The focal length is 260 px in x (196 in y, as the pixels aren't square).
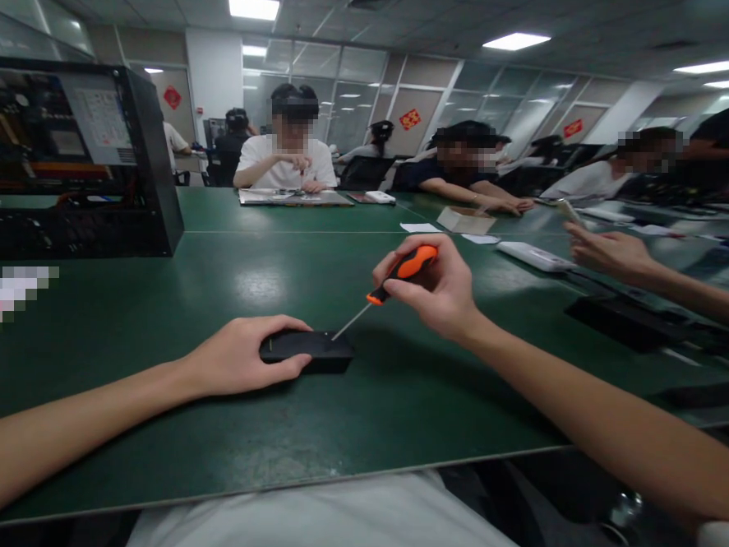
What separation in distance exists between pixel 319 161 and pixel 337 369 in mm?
1310

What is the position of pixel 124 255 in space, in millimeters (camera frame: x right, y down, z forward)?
(-463, -45, 389)

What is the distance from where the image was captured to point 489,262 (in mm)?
737

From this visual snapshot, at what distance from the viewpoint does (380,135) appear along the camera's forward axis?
2.387 metres

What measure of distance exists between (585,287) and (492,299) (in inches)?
8.41

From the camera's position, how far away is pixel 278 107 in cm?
93.4

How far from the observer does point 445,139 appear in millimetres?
1384

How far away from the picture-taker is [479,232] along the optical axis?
91.1cm

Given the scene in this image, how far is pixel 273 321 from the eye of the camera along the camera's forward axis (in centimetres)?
25.9

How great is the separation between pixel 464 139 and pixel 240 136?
176.2cm

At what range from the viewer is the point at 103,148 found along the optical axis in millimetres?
276

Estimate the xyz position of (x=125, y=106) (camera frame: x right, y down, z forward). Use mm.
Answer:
(-310, -300, 254)

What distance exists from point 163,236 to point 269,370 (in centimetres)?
39.7

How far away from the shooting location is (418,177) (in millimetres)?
1498

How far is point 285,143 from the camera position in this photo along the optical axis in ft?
3.221

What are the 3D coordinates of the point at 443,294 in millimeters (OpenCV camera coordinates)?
(60, 23, 245)
